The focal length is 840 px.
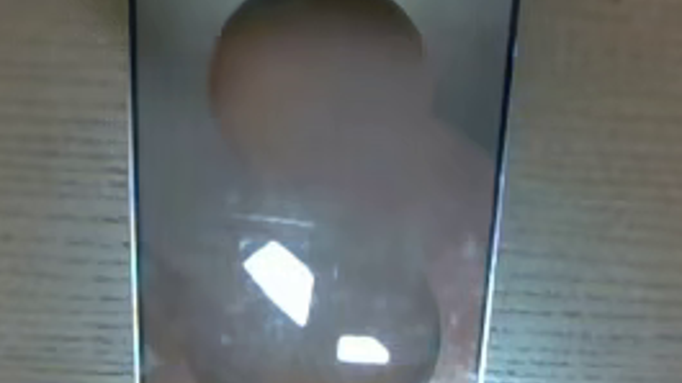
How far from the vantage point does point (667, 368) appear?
0.20 m

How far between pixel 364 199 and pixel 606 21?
0.06 metres

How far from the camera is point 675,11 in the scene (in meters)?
0.17

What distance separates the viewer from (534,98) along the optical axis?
178 mm

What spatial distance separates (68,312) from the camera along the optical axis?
0.19 metres

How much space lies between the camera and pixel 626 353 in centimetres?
19.7

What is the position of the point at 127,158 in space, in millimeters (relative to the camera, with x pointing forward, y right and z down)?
(182, -45, -7)

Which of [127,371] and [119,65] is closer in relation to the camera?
[119,65]

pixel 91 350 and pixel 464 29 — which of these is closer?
pixel 464 29

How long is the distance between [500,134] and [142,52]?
2.87 inches

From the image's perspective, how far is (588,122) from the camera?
0.18m

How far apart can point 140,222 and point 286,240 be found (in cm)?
3.1

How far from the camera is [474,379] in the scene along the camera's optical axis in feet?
0.61

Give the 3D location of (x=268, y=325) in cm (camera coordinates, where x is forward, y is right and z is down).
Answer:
(18.4, -1.5, 2.9)

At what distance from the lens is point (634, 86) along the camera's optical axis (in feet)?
0.58

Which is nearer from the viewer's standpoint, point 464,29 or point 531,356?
point 464,29

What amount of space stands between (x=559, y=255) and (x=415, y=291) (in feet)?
0.12

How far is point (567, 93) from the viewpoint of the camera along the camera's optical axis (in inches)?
6.99

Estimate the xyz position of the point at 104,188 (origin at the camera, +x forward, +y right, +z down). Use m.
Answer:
(0.184, -0.051, -0.001)

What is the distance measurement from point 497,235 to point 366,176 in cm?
3.5

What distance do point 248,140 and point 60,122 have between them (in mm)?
41
